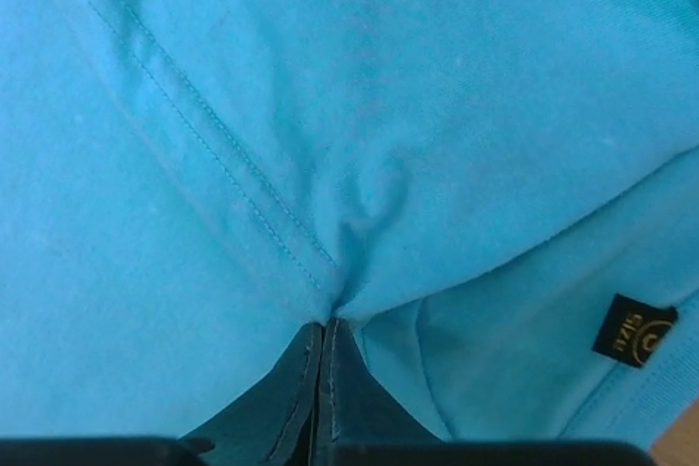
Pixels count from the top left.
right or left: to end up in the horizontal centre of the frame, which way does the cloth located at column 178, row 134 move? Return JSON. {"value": "right"}
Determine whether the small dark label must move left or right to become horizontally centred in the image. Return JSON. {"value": "left"}
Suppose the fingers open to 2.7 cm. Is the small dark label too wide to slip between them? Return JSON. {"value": false}
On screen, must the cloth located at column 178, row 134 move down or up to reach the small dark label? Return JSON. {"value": "down"}
